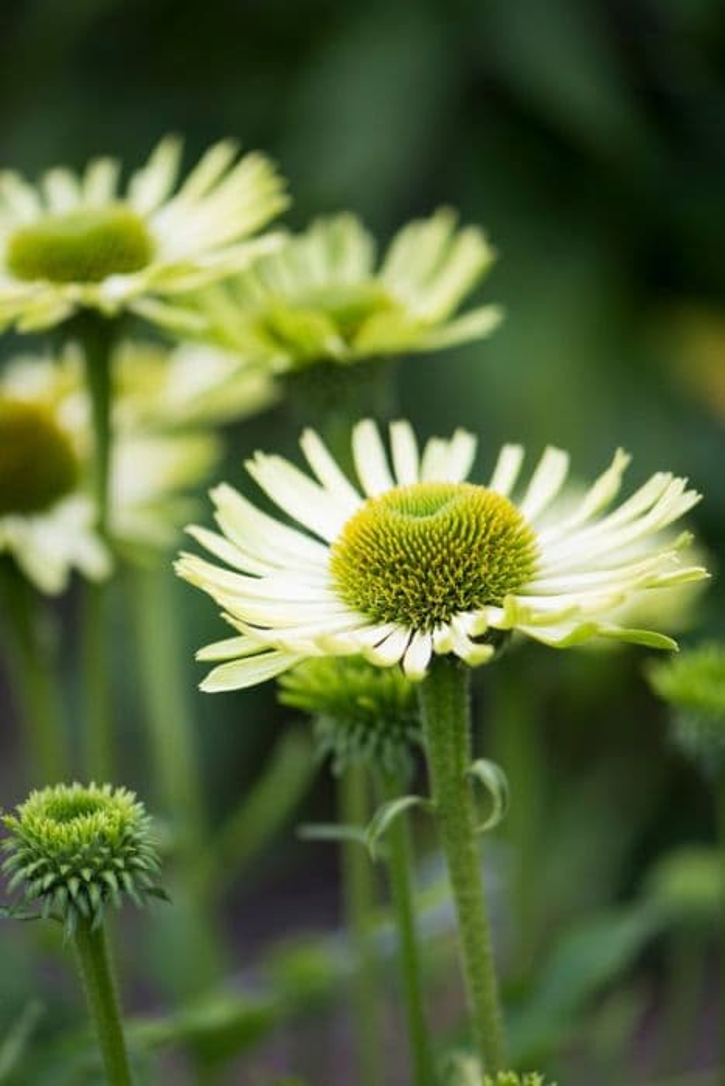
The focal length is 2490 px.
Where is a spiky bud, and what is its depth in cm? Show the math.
Pixel: (356, 711)
Opposite edges: (292, 669), (412, 748)
Size in the image = sqrt((412 - 292)^2 + (748 - 669)^2) = 144 px
True size ≈ 2.5 cm
Distance from the camera = focal length * true size / size in the image = 2490 * 2.5 / 144 = 43.2 cm
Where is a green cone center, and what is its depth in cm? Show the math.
Pixel: (432, 553)
Opposite edges: (331, 570), (534, 537)
Size in the image = sqrt((534 - 331)^2 + (570 - 537)^2) = 206 px
True size ≈ 3.4 cm
Distance from the camera = focal length * true size / size in the image = 2490 * 3.4 / 206 = 41.1 cm
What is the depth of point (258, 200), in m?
0.500
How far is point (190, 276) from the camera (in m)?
0.470
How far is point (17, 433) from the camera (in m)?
0.540
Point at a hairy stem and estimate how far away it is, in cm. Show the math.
Pixel: (461, 846)
Opposite edges: (440, 657), (492, 1072)
Size in the image = sqrt((492 - 440)^2 + (1072 - 657)^2) = 418 px
True size ≈ 6.8 cm
Distance from the camera = focal length * true size / size in the image = 2490 * 6.8 / 418 = 40.5 cm
